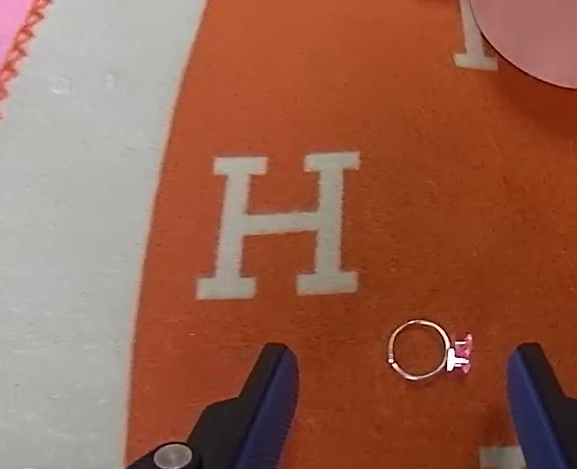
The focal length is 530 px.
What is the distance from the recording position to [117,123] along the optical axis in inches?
6.64

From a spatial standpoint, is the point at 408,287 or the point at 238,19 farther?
the point at 238,19

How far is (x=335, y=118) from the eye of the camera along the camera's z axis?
167mm

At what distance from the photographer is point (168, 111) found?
0.17 metres

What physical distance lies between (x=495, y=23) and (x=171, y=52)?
4.62 inches

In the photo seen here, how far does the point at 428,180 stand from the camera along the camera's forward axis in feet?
0.52

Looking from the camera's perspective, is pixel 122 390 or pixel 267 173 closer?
pixel 122 390

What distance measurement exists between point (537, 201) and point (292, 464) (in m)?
0.11

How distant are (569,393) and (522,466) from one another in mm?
25

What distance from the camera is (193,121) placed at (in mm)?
168

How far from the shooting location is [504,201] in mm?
153

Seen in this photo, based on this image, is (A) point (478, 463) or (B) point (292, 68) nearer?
(A) point (478, 463)

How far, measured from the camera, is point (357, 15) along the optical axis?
18.4 cm

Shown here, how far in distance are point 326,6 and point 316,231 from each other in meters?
0.09

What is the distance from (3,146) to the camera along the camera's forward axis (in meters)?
0.17

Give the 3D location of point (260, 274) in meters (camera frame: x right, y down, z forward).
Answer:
(-0.008, 0.011, 0.148)

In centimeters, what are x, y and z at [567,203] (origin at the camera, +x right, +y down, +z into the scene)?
(8.9, -1.0, 15.2)
